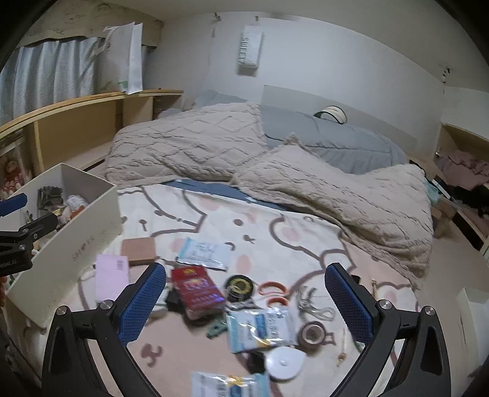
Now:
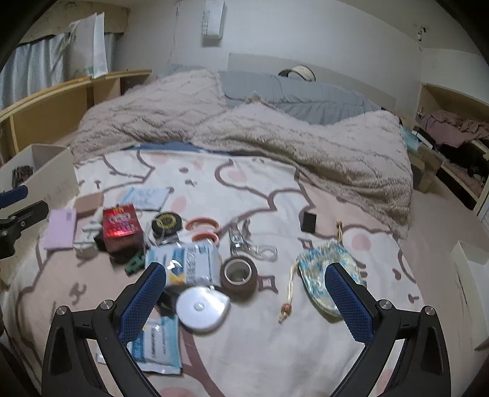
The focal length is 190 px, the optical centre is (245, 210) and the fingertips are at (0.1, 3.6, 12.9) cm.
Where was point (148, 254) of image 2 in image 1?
[229, 320]
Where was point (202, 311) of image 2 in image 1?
[286, 366]
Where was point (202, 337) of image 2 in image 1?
[284, 384]
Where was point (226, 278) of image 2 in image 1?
[304, 339]
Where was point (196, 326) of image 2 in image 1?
[283, 377]
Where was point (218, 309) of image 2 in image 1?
[298, 362]
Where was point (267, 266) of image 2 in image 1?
[327, 325]
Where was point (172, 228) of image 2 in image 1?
[247, 294]
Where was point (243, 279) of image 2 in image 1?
[317, 339]
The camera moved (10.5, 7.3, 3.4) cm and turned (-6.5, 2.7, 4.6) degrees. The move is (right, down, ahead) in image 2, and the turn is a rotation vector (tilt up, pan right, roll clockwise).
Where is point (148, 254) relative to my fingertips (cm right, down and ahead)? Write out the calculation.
In image 1: (229, 320)
Lens distortion: too large to triangulate
Estimated depth ≈ 22.0 cm
Right of the camera ≈ -12.8 cm
Down from the camera ≈ 5.8 cm
Offset = (right, down, depth) − fingertips = (-12.8, 5.8, 22.0) − (0.1, 3.6, 12.9) = (-12.9, 2.2, 9.1) cm
Between the fingers? no
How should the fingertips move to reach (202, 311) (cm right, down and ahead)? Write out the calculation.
In image 1: (286, 366)
Lens distortion: too large to triangulate
Estimated depth ≈ 17.2 cm
Right of the camera ≈ -4.5 cm
Down from the camera ≈ 10.4 cm
Offset = (right, down, depth) − fingertips = (-4.5, 10.4, 17.2) − (0.1, 3.6, 12.9) = (-4.6, 6.8, 4.3) cm
Between the fingers? no
